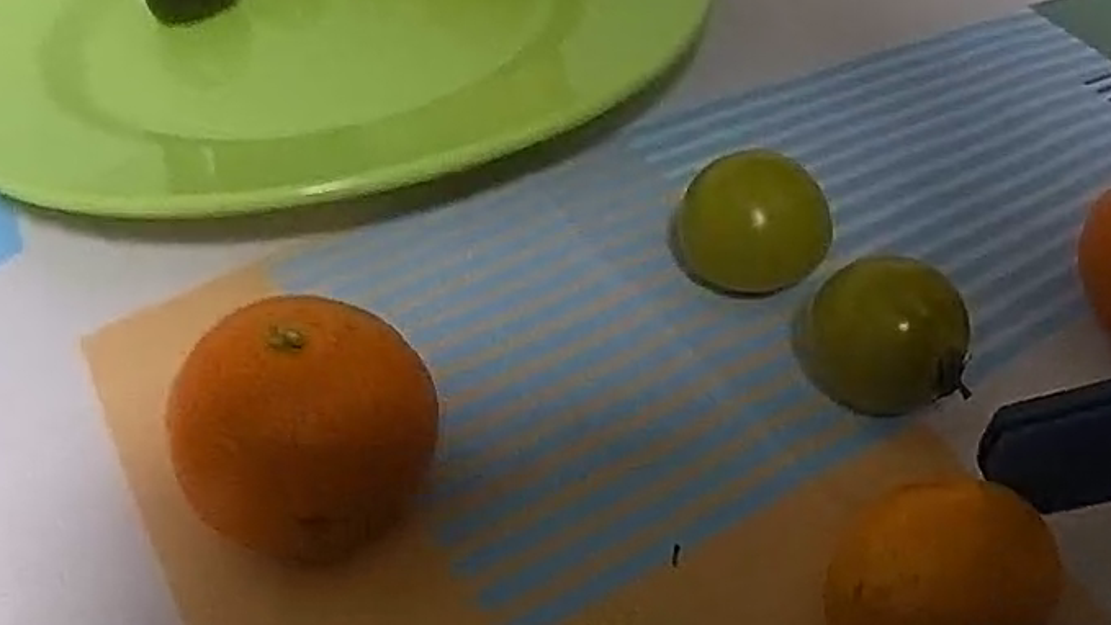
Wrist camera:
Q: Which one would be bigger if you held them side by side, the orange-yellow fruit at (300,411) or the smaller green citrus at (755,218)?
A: the orange-yellow fruit
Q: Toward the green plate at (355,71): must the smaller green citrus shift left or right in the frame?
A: left
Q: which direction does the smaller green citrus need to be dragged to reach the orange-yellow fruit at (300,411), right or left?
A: left
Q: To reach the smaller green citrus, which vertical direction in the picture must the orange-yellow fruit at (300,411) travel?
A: up
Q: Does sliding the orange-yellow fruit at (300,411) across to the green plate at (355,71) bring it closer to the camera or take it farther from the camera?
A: farther
